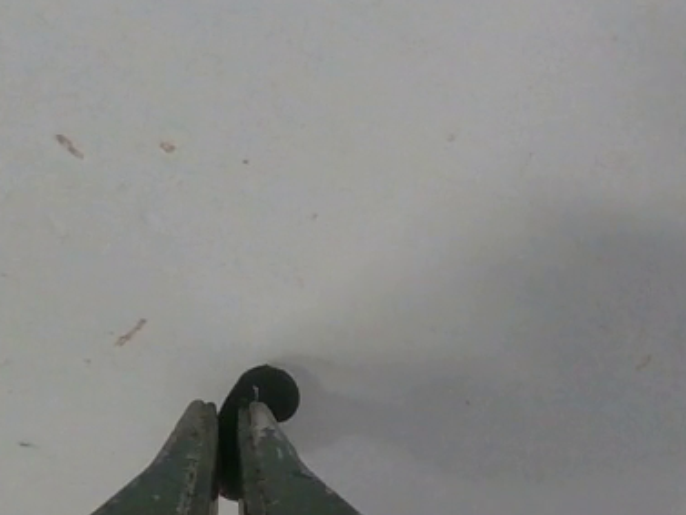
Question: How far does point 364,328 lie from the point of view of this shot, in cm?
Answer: 16.9 centimeters

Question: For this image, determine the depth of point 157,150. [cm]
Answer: 14.1 centimeters

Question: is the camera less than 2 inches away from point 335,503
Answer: no

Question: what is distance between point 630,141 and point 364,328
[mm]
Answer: 71 millimeters

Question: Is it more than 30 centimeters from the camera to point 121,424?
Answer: no

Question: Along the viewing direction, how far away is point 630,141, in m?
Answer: 0.182 meters

